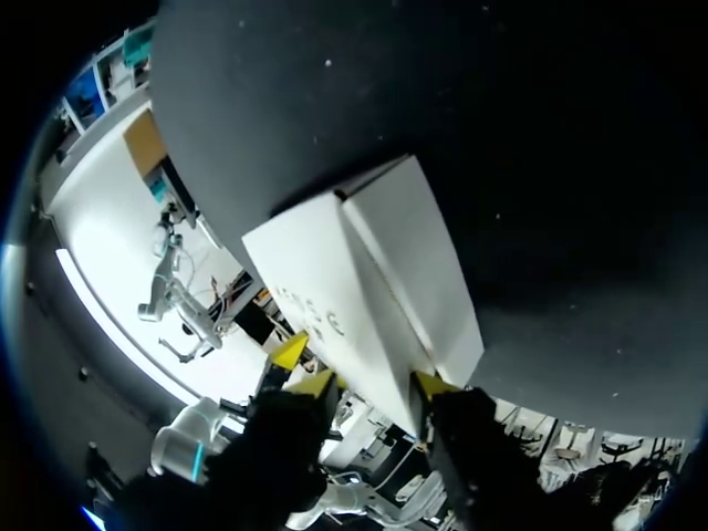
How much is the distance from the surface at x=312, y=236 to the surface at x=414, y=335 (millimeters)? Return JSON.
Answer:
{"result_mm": 63}
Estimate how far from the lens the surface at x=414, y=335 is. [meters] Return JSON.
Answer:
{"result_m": 0.101}
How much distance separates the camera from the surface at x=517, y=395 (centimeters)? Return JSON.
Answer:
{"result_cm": 16.6}
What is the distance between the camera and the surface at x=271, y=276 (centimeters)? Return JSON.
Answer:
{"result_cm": 18.5}
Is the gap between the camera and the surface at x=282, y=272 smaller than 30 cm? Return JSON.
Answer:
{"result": true}
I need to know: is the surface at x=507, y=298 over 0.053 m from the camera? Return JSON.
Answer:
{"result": true}
